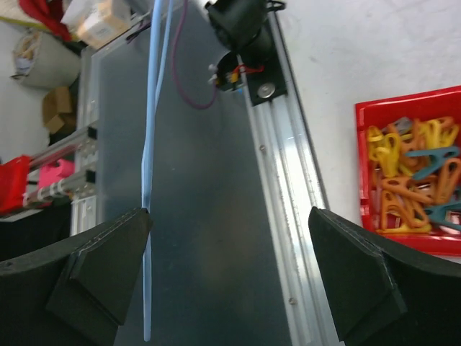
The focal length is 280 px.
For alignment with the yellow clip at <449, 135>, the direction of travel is right.
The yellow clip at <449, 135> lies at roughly thirty-four centimetres from the camera.
